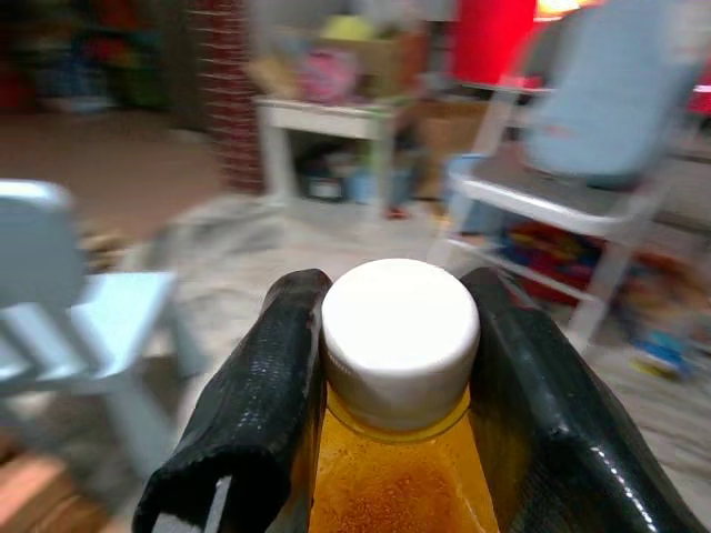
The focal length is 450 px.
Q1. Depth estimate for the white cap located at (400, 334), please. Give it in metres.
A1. Roughly 0.070 m from the viewpoint.

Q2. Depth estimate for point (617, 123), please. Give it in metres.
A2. Roughly 0.972 m from the viewpoint.

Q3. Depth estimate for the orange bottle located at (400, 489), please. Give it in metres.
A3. Roughly 0.091 m from the viewpoint.

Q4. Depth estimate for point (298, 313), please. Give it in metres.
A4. Roughly 0.072 m from the viewpoint.

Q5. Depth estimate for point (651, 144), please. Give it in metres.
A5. Roughly 0.940 m from the viewpoint.

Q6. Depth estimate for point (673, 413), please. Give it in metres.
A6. Roughly 0.998 m from the viewpoint.

